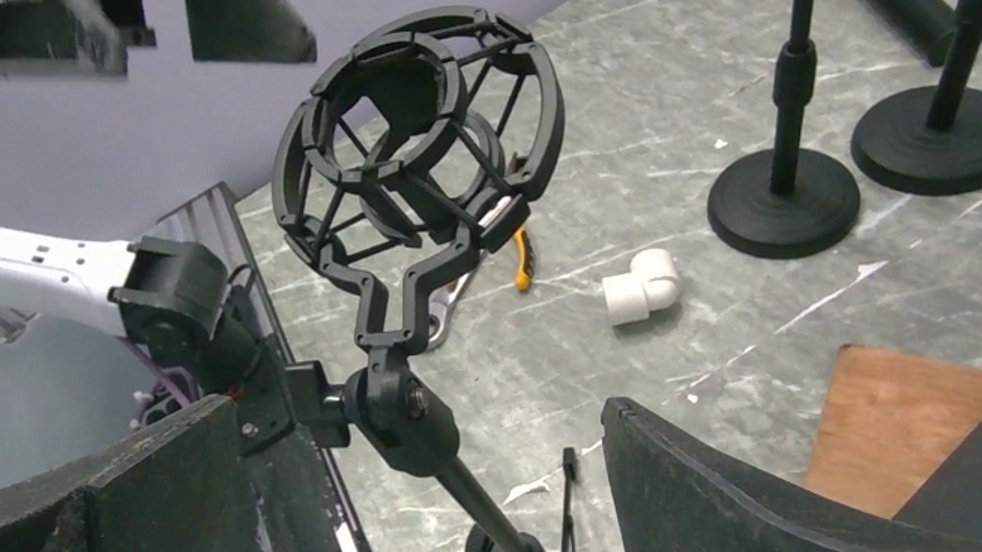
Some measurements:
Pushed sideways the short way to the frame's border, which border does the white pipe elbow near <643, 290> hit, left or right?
Right
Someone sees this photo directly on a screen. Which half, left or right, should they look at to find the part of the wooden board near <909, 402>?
Right
